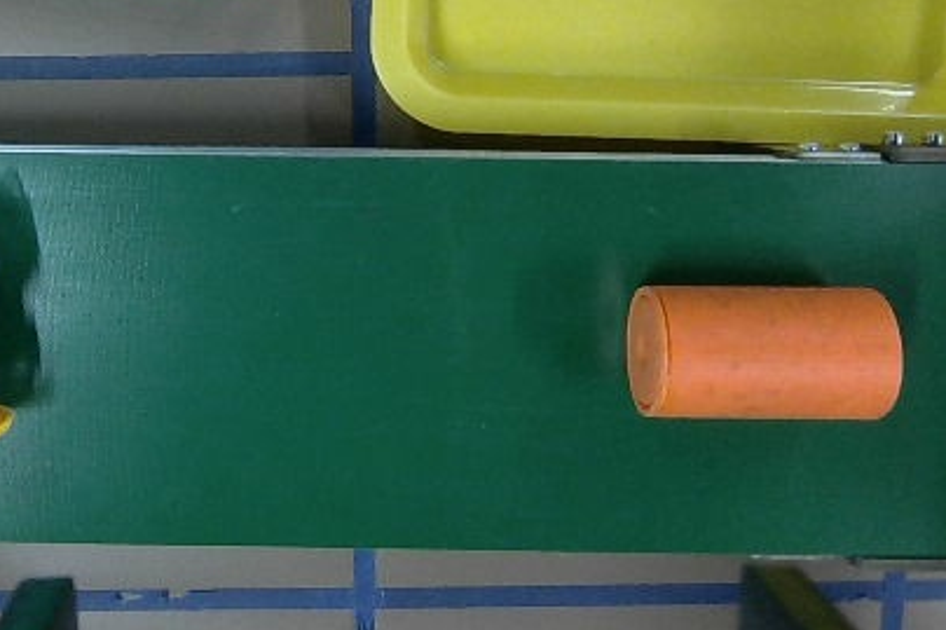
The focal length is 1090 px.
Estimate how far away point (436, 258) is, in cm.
39.4
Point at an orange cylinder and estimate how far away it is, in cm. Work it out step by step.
Position in the image: (715, 350)
Edges: (628, 351), (899, 354)
Apparent size = √((899 - 628)² + (354 - 351)²) = 271 px
Real size ≈ 8.8 cm
Depth = focal length × real size / apparent size = 1090 × 8.8 / 271 = 35.4 cm
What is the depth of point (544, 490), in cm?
40.5
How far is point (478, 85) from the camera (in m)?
0.437
